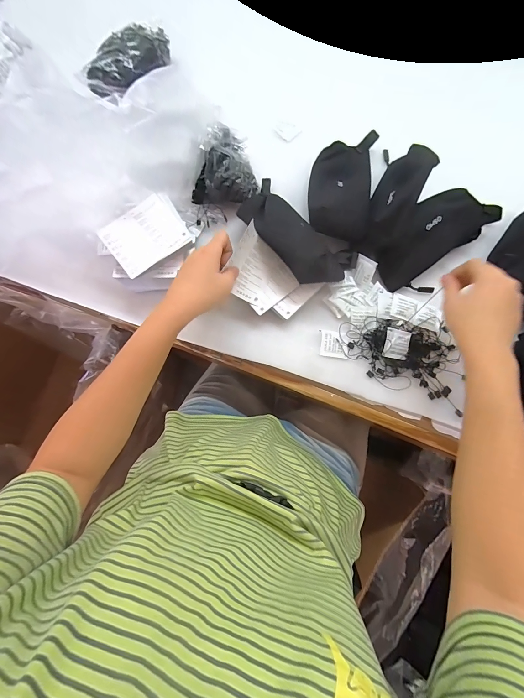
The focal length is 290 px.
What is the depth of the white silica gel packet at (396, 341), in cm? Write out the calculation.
Edges: (400, 329), (393, 359)
True size: about 4.4 cm
Size in pixels = sqrt((400 - 393)^2 + (359 - 329)^2) = 31 px
Depth = focal length * true size / size in pixels = 290 * 4.4 / 31 = 41.2 cm
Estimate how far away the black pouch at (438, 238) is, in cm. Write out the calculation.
Edges: (383, 286), (499, 206)
True size: about 21.1 cm
Size in pixels = sqrt((499 - 383)^2 + (286 - 206)^2) = 141 px
Depth = focal length * true size / size in pixels = 290 * 21.1 / 141 = 43.4 cm
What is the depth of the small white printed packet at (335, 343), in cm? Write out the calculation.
Edges: (332, 331), (332, 358)
True size: about 4.1 cm
Size in pixels = 358 - 331 = 27 px
Depth = focal length * true size / size in pixels = 290 * 4.1 / 27 = 44.0 cm
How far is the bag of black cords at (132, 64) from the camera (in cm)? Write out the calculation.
Edges: (87, 84), (165, 32)
True size: about 16.0 cm
Size in pixels = sqrt((165 - 87)^2 + (84 - 32)^2) = 94 px
Depth = focal length * true size / size in pixels = 290 * 16.0 / 94 = 49.4 cm
